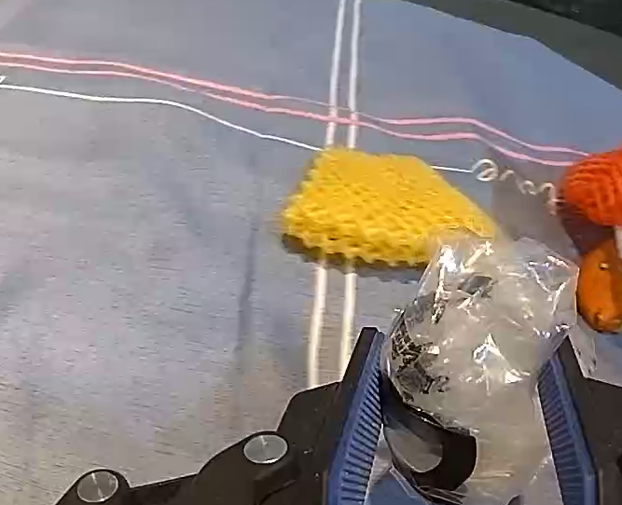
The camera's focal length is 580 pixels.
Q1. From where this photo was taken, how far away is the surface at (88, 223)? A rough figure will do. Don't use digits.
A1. Two hundred fifty-one millimetres.

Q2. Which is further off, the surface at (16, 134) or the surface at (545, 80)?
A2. The surface at (545, 80).

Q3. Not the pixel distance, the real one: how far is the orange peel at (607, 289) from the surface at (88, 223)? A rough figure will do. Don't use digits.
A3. Two hundred seventy millimetres.

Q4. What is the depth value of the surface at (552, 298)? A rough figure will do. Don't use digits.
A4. One hundred eleven millimetres.

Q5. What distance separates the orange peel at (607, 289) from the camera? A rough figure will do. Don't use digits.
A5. Two hundred eighty-six millimetres.

